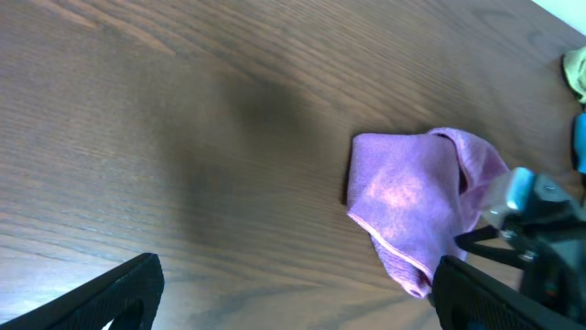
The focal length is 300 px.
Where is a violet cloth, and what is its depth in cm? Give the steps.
Location: (422, 174)
Edge pixels: (380, 257), (443, 129)
Span in pixels = sqrt((443 - 380)^2 + (257 - 129)^2) = 143 px
Actual span ≈ 15.9 cm
Distance from the camera = focal length * actual span / span in pixels = 300 * 15.9 / 143 = 33.4 cm
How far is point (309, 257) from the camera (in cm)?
27.8
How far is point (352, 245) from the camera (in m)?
0.299
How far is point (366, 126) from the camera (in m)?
0.335
